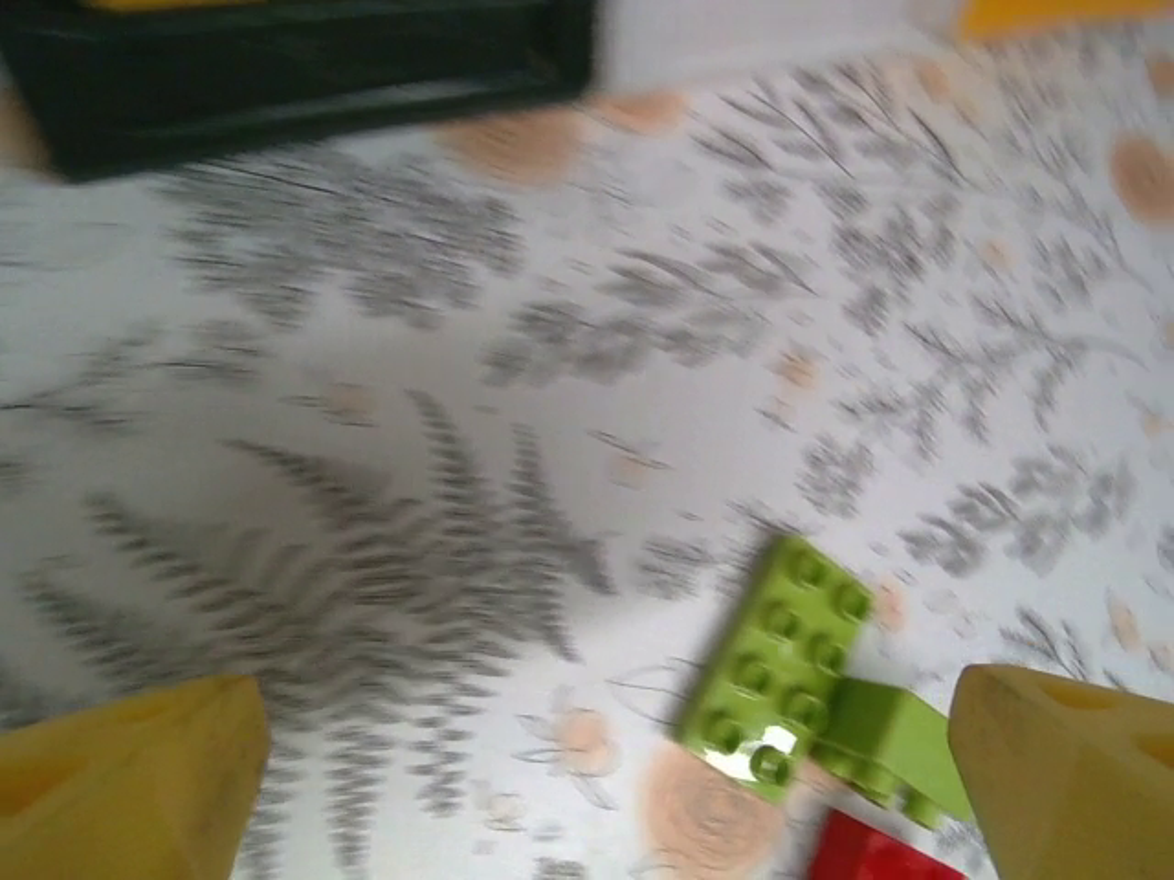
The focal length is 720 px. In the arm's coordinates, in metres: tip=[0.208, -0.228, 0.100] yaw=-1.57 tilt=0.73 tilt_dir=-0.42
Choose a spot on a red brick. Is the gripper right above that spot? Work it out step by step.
Red brick: at (890, 853)
Where the gripper would land: (483, 653)
Gap right in the picture ≈ 0.103 m
Gap up in the picture ≈ -0.053 m
Picture right, in the arm's axes = (cos(yaw), sin(yaw)) = (cos(-1.57), sin(-1.57)) = (0.001, -1.000)
Picture up, in the arm's axes = (-sin(yaw), cos(yaw)) = (1.000, 0.001)
Move = gap right · picture right + gap up · picture up = 0.103 · (0.001, -1.000) + (-0.053) · (1.000, 0.001) = (-0.053, -0.103) m
Target = tip + move = (0.208, -0.228) + (-0.053, -0.103) = (0.155, -0.331) m
Length of the move = √((-0.053)² + (-0.103)²) = 0.116 m
Lined up (within 0.02 m)? 0.116 ≥ 0.02, so no
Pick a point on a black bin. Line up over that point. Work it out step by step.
Black bin: at (294, 74)
Where the gripper would land: (483, 653)
Gap right in the picture ≈ -0.049 m
Gap up in the picture ≈ 0.120 m
Picture right, in the arm's axes = (cos(yaw), sin(yaw)) = (cos(-1.57), sin(-1.57)) = (0.001, -1.000)
Picture up, in the arm's axes = (-sin(yaw), cos(yaw)) = (1.000, 0.001)
Move = gap right · picture right + gap up · picture up = -0.049 · (0.001, -1.000) + 0.120 · (1.000, 0.001) = (0.120, 0.049) m
Target = tip + move = (0.208, -0.228) + (0.120, 0.049) = (0.328, -0.179) m
Length of the move = √(0.120² + 0.049²) = 0.130 m
Already lined up (within 0.02 m)? 0.130 ≥ 0.02, so no
